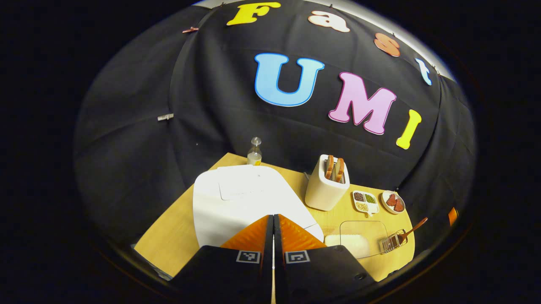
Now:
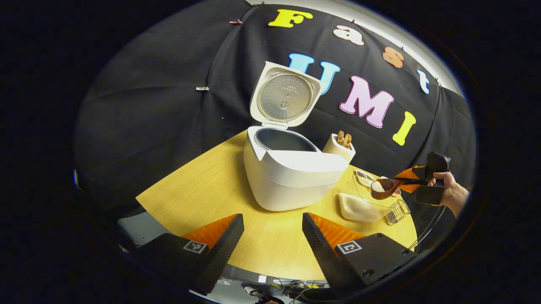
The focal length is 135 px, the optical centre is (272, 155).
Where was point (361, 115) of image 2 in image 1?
[357, 122]
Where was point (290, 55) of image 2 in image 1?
[257, 57]
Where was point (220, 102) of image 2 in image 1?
[189, 128]
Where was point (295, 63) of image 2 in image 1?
[264, 66]
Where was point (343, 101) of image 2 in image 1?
[333, 108]
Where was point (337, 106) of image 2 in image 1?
[325, 115]
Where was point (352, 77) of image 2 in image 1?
[341, 74]
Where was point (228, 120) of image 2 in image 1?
[204, 145]
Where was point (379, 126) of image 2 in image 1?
[380, 132]
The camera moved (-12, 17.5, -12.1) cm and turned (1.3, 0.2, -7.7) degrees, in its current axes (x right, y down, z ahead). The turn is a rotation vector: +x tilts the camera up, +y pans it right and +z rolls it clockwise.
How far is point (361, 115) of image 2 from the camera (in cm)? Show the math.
Same point in image 1: (357, 122)
Lens distortion: too large to triangulate
Depth by eye ≈ 68.8 cm
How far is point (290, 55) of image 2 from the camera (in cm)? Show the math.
Same point in image 1: (257, 57)
Lens distortion: too large to triangulate
Depth by eye ≈ 62.0 cm
